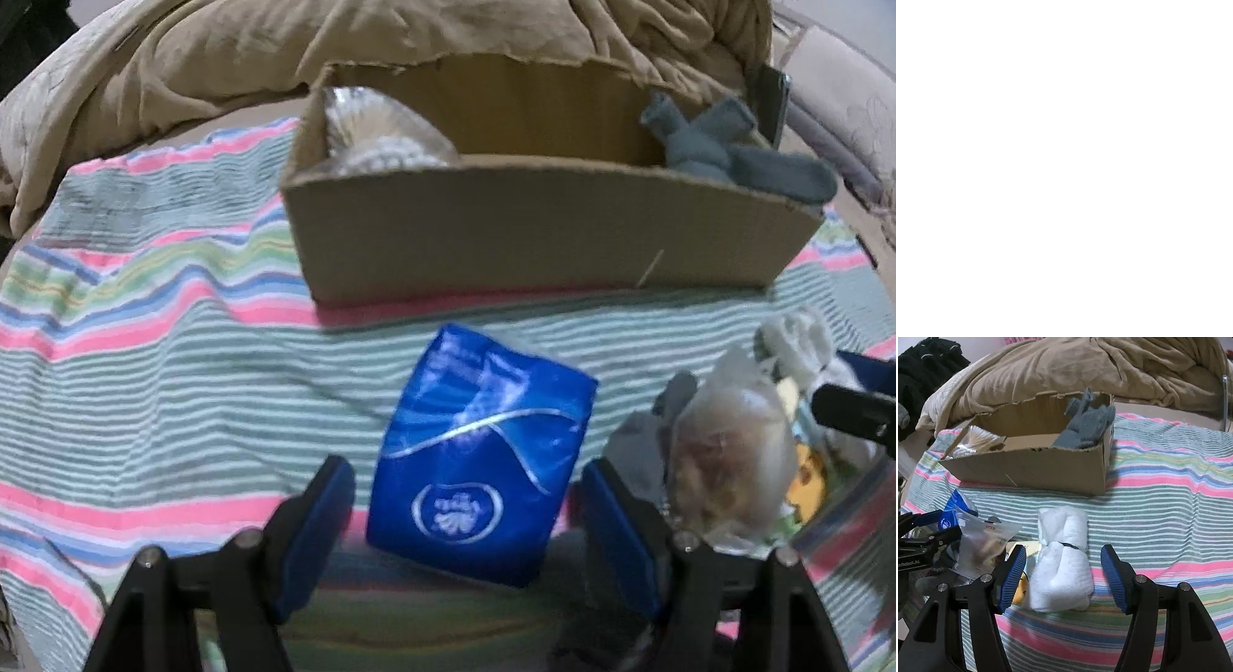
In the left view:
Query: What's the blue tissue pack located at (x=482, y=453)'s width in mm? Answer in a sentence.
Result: The width of the blue tissue pack located at (x=482, y=453) is 58 mm.
